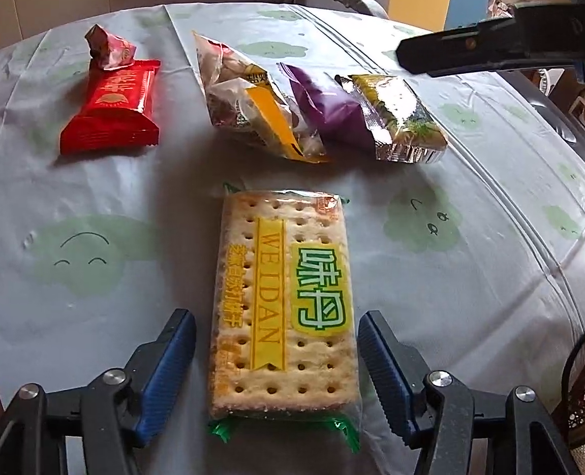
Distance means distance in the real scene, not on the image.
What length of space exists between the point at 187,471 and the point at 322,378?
59 mm

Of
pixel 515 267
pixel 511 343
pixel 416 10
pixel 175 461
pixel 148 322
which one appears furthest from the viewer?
pixel 416 10

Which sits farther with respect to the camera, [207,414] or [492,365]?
[492,365]

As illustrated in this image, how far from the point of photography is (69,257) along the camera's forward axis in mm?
113

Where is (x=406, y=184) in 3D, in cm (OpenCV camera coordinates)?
(7.0, -3.2, 18.0)

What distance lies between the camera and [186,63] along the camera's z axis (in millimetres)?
216

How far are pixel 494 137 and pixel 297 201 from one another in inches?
10.52

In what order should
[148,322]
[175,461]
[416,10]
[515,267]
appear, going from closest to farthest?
[175,461] → [148,322] → [515,267] → [416,10]

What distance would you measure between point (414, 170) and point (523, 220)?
0.343 ft

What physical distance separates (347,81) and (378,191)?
8.2 centimetres

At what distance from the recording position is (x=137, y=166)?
0.149 metres

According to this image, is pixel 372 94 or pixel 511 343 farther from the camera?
pixel 372 94

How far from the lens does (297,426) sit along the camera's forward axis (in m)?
0.098

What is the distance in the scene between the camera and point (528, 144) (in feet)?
0.958

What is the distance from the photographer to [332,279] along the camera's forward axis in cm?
10.9

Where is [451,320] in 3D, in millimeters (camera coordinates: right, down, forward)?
(78, 40, 134)

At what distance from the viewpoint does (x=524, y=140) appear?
0.957 feet

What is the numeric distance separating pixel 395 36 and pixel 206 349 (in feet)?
1.582

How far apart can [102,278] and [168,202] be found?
48mm

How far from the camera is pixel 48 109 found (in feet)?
0.531

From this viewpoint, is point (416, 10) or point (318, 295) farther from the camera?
point (416, 10)

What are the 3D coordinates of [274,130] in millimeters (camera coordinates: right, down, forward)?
(-8, -49, 138)

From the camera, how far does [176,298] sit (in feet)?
0.381
